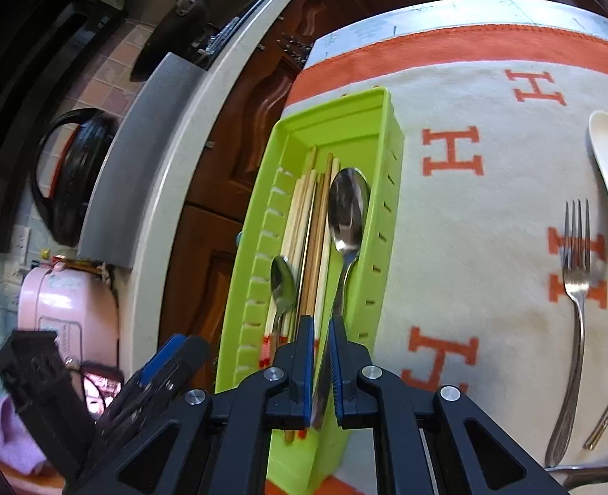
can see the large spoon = yes
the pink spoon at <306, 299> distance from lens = not in frame
